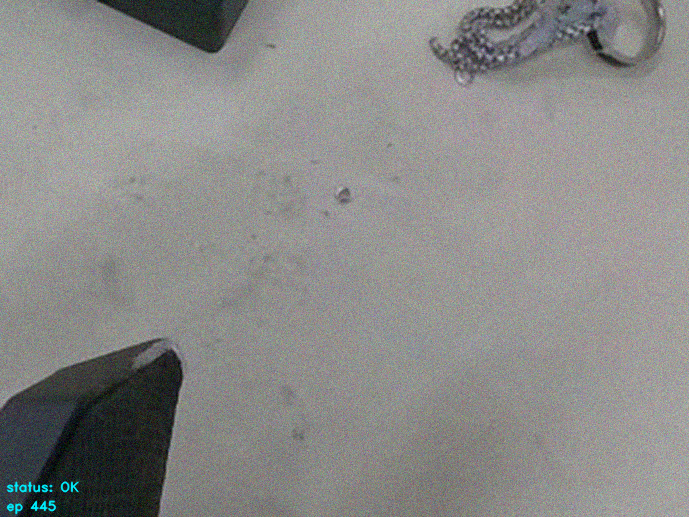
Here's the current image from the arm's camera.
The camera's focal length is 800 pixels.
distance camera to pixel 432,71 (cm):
19.2
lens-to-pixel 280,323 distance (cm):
16.8
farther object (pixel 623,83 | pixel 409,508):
pixel 623,83
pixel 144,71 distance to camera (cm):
17.9
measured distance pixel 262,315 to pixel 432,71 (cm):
7.3
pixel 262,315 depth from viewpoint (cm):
16.8
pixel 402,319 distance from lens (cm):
17.2
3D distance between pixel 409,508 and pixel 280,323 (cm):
4.7
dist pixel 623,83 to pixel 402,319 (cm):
8.8
